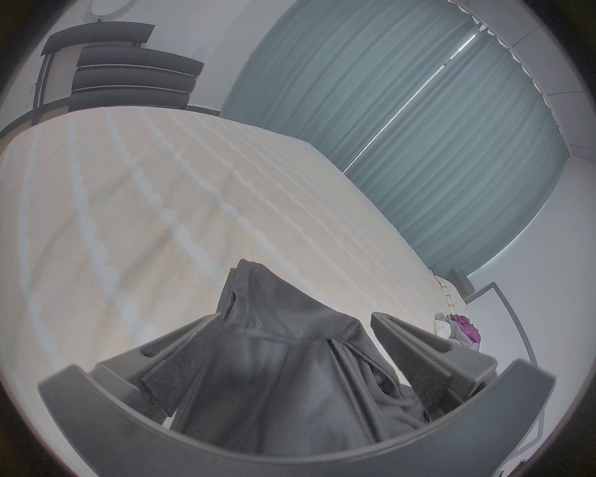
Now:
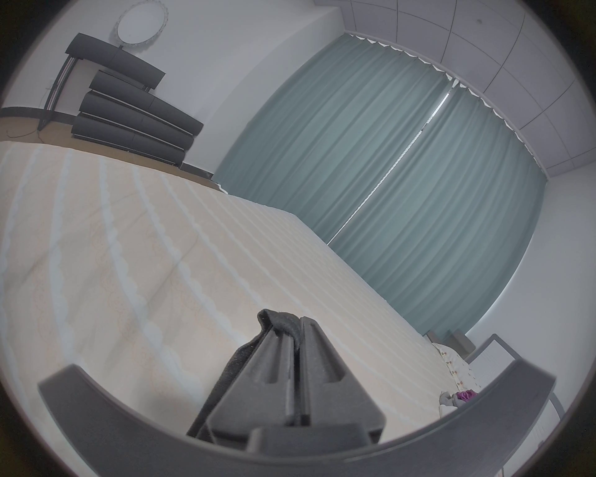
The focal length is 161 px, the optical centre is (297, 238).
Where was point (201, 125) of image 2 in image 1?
[201, 64]
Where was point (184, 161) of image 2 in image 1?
[189, 103]
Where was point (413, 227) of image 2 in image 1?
[428, 161]
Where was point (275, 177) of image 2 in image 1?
[286, 107]
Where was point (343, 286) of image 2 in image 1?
[357, 205]
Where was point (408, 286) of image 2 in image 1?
[418, 219]
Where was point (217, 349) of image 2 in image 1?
[271, 220]
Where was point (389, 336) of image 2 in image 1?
[395, 252]
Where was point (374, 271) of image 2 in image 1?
[387, 201]
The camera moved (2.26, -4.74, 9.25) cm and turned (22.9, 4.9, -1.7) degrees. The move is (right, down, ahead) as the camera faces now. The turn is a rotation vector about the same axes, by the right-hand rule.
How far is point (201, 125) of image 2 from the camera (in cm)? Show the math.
In image 1: (201, 64)
Lens distortion: too large to triangulate
Depth ≈ 130.0 cm
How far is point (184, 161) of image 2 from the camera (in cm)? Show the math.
In image 1: (189, 103)
Lens distortion: too large to triangulate
Depth ≈ 147.6 cm
